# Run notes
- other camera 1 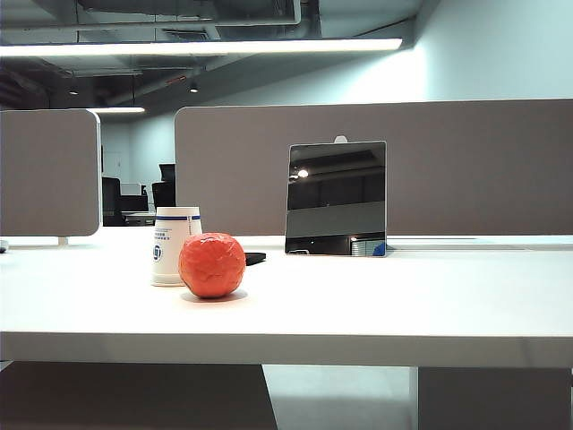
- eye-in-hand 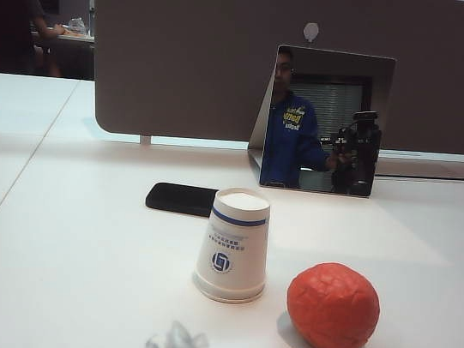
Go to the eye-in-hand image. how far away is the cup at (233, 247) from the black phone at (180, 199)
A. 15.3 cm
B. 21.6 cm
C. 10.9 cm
B

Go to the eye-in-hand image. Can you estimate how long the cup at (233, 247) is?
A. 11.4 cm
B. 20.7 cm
A

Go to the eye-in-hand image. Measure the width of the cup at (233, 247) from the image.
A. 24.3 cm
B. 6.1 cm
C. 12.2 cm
B

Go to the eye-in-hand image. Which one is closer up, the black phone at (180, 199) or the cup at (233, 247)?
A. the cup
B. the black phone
A

